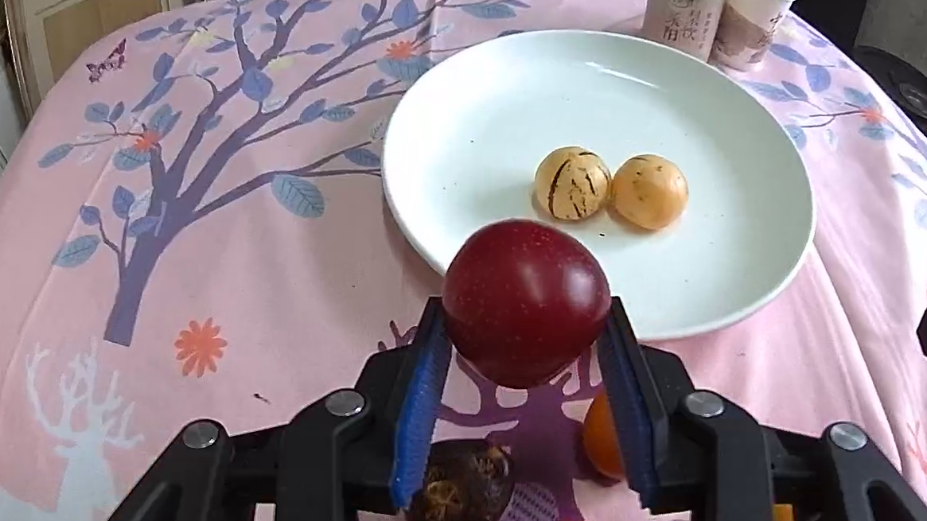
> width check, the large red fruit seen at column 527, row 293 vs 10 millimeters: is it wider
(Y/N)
Y
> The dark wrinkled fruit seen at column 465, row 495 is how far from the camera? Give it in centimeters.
15.4 centimeters
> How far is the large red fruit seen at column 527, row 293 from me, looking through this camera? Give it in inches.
3.9 inches
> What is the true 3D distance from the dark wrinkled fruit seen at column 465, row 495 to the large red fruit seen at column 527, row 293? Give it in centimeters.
10.9 centimeters
